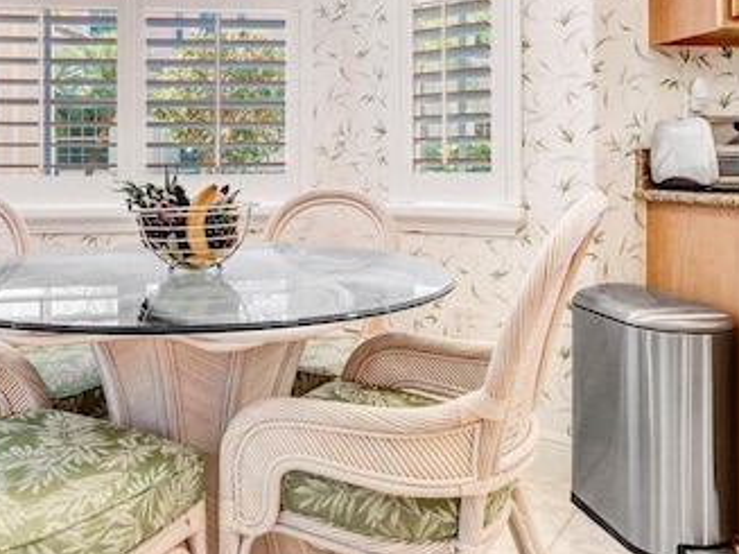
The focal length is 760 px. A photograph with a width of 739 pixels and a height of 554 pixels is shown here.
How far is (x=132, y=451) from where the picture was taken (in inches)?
50.2

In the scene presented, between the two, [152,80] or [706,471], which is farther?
[152,80]

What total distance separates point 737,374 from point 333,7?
1929mm

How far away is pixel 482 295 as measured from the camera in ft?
9.29

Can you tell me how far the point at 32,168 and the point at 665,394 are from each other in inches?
91.2

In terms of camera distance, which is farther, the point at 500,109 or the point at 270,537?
the point at 500,109

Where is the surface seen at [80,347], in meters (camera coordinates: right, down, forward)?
(-0.86, 0.21, 2.17)

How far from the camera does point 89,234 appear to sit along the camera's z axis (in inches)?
111

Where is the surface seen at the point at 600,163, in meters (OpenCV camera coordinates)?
(0.73, -0.37, 2.59)

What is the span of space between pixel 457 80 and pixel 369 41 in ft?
1.38

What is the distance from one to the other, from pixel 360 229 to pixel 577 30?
3.21 feet

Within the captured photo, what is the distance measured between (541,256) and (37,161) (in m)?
2.33

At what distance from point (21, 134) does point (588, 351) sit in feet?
7.19

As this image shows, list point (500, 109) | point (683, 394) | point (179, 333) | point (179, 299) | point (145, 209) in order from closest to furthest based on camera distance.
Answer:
point (179, 333) < point (179, 299) < point (145, 209) < point (683, 394) < point (500, 109)

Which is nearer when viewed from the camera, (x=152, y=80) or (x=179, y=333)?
(x=179, y=333)

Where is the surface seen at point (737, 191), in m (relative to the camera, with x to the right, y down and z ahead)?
(1.07, -0.26, 2.42)

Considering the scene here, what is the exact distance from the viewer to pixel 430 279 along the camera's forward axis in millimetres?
1579

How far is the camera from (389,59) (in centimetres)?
295

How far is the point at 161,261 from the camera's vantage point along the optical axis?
5.61 ft

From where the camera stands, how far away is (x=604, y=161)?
259 cm

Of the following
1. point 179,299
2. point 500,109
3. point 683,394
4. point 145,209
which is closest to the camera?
point 179,299

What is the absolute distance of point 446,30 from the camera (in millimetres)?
2835

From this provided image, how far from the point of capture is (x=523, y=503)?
1.60 m
